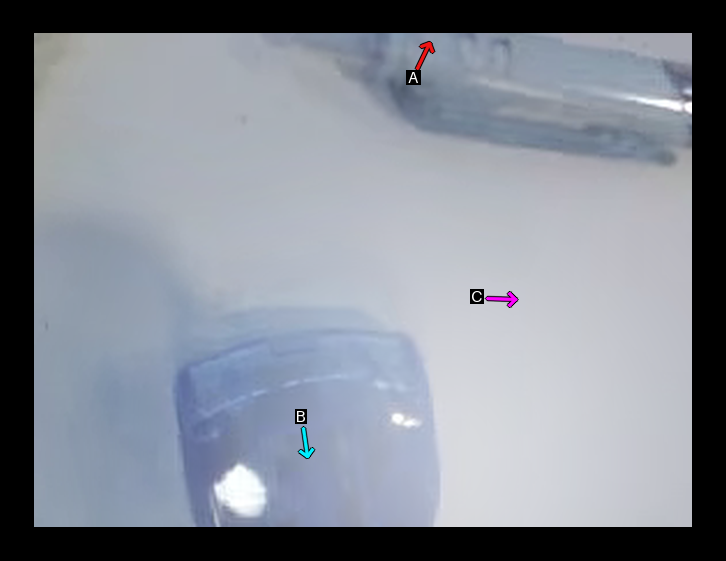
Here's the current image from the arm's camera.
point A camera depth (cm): 15.9
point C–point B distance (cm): 4.2
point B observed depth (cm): 15.9
